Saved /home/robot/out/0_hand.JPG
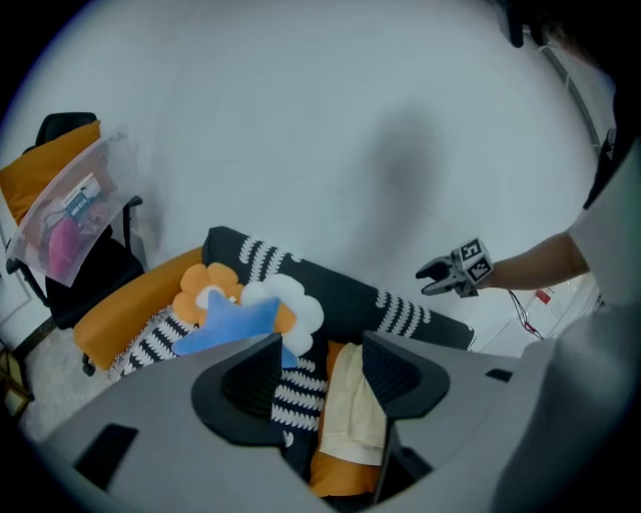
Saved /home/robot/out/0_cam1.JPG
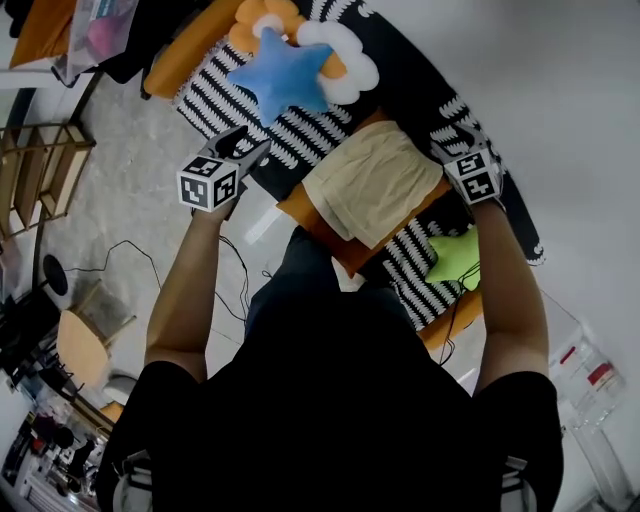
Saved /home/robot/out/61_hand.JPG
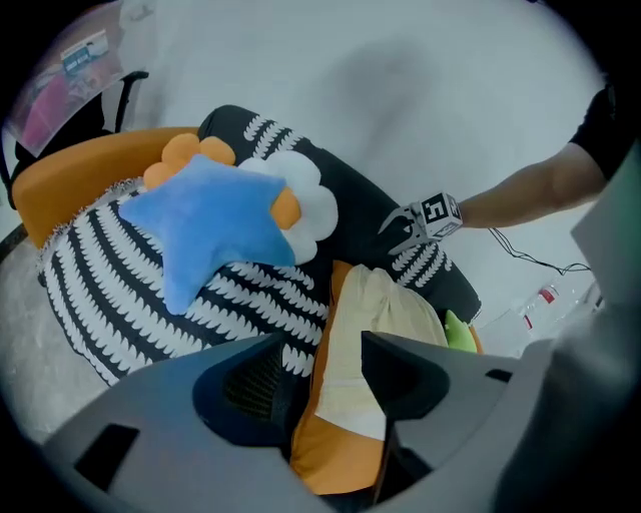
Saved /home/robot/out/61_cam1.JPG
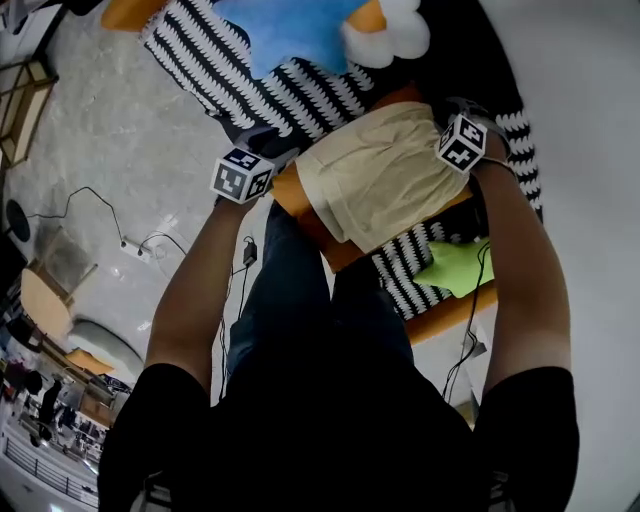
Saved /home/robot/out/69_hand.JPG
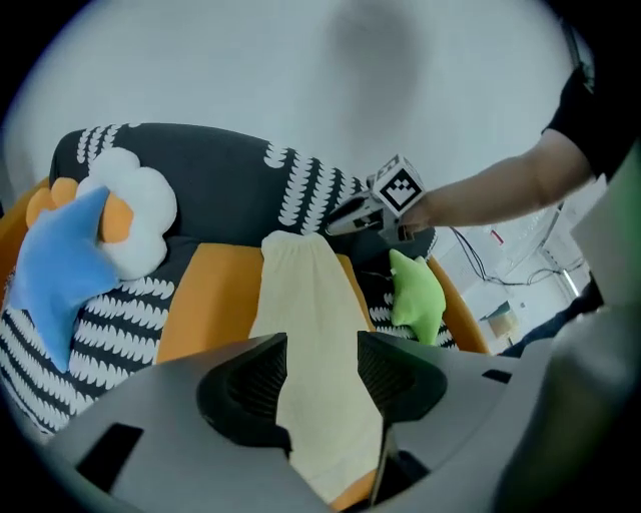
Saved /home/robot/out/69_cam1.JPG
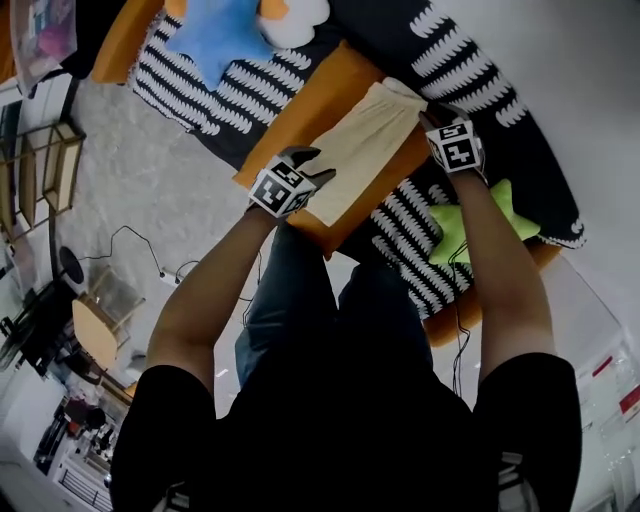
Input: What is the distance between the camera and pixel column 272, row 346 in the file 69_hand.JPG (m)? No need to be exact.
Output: Approx. 0.07m
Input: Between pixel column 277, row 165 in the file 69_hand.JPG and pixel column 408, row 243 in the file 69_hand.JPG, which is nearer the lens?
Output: Pixel column 277, row 165 in the file 69_hand.JPG
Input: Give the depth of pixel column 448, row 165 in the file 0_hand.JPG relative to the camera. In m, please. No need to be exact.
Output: Approx. 0.41m
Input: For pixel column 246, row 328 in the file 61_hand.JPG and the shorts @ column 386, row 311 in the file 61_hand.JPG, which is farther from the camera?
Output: The shorts @ column 386, row 311 in the file 61_hand.JPG
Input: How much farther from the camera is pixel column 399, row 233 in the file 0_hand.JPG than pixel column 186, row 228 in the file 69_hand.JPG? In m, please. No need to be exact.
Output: 0.23m
